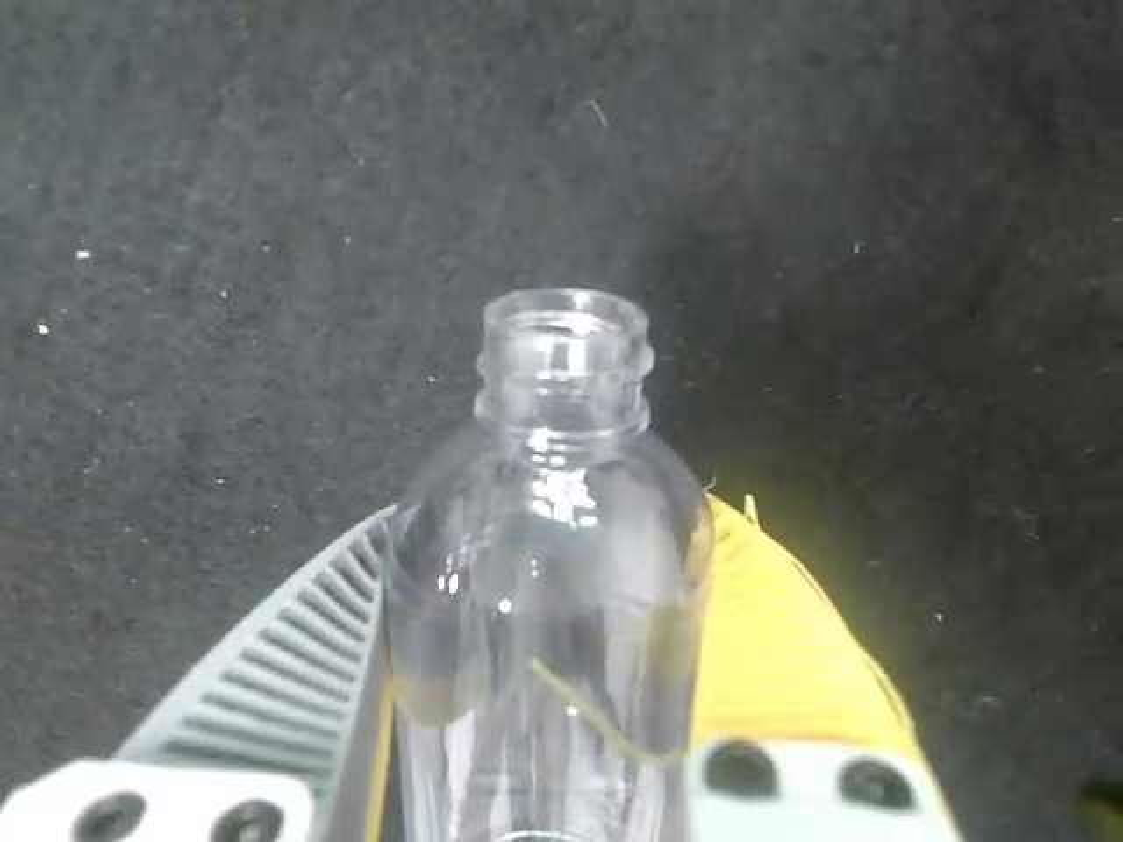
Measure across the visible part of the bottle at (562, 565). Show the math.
Real size ≈ 4.3 cm
Endpoints: (386, 565), (708, 565)
Size in the image = 708 - 386 = 322 px
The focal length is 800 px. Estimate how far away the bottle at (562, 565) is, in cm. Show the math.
Distance from the camera = focal length × real size / size in the image = 800 × 4.3 / 322 = 10.7 cm
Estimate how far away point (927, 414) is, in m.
0.137
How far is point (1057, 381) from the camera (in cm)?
13.4
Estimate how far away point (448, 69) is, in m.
0.120
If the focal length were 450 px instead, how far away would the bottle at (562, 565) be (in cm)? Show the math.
Distance from the camera = focal length × real size / size in the image = 450 × 4.3 / 322 = 6.0 cm
